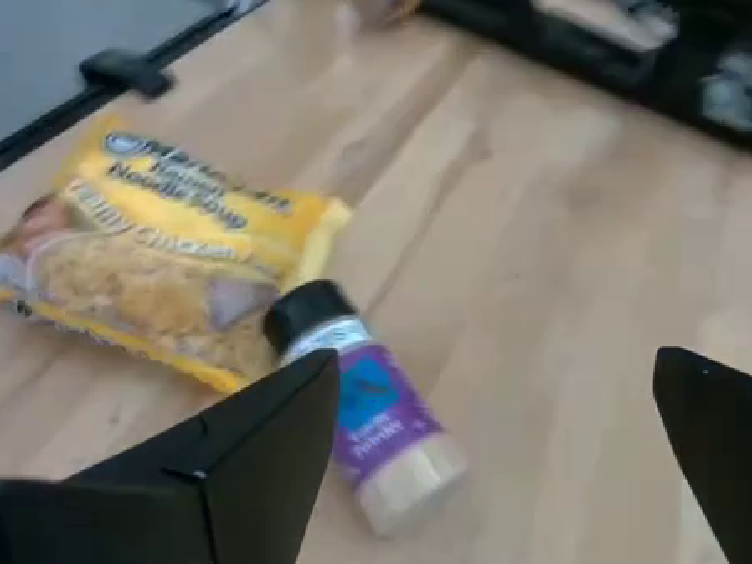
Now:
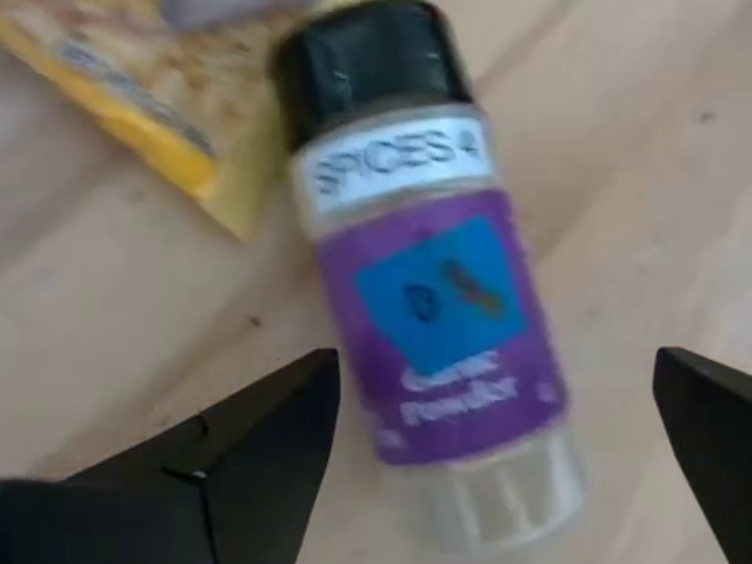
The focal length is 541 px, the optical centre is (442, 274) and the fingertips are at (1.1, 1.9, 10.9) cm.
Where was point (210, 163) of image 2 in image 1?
[242, 379]
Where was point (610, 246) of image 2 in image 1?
[472, 365]
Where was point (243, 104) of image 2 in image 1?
[253, 350]
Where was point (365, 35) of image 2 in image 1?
[300, 300]
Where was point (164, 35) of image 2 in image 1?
[213, 332]
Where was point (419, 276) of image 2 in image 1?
[345, 389]
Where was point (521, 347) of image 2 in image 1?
[400, 407]
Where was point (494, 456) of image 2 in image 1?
[396, 459]
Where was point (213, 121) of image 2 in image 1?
[241, 361]
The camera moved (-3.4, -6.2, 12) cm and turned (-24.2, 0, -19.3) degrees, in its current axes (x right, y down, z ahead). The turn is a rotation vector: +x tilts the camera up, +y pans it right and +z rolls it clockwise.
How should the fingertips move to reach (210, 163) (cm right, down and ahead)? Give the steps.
In image 1: (242, 379)
Lens distortion: small
Without the rotation = (242, 379) rotated by (24.2, 0, 19.3) degrees = (250, 75)
Disparity in y = 75 - 163 = -88 px
Pixels from centre = 75 - 274 = -199 px
Depth = (focal length * move down - pixels from centre * move ahead) / disparity = (541 * (-6.2) - (-199) * 12) / (-88) = (-3354.2 - (-2388)) / (-88) = -966.2 / (-88) = 11.0 cm
Right of the camera = (x - centre x) * depth / focal length = (210 - 442) * 11.0 / 541 = -4.7 cm
Down from the camera = (y - centre y) * depth / focal length = (163 - 274) * 11.0 / 541 = -2.3 cm
Offset = (right, down, depth) - fingertips = (-4.7, -2.3, 11.0) - (1.1, 1.9, 10.9) = (-5.8, -4.2, 0.1) cm
Between the fingers? no
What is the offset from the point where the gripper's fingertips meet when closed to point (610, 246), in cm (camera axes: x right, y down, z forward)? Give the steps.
In image 1: (472, 365)
Lens distortion: small
Without the rotation = (472, 365) rotated by (24.2, 0, 19.3) degrees = (479, 142)
Disparity in x = 479 - 610 = -131 px
Pixels from centre = 479 - 442 = 37 px
Depth = (focal length * move right - pixels from centre * move ahead) / disparity = (541 * (-3.4) - 37 * 12) / (-131) = (-1839.4 - 444) / (-131) = -2283.4 / (-131) = 17.4 cm
Right of the camera = (x - centre x) * depth / focal length = (610 - 442) * 17.4 / 541 = 5.4 cm
Down from the camera = (y - centre y) * depth / focal length = (246 - 274) * 17.4 / 541 = -0.9 cm
Offset = (right, down, depth) - fingertips = (5.4, -0.9, 17.4) - (1.1, 1.9, 10.9) = (4.3, -2.8, 6.5) cm
Between the fingers? no
